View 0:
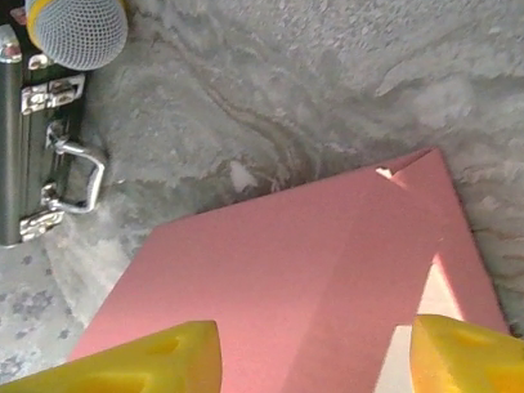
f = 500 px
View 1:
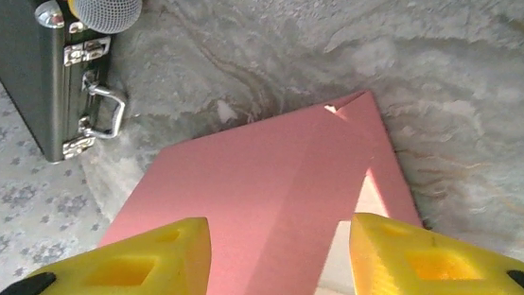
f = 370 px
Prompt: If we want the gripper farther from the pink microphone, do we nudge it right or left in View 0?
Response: right

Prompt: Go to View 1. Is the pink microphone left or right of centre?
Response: left

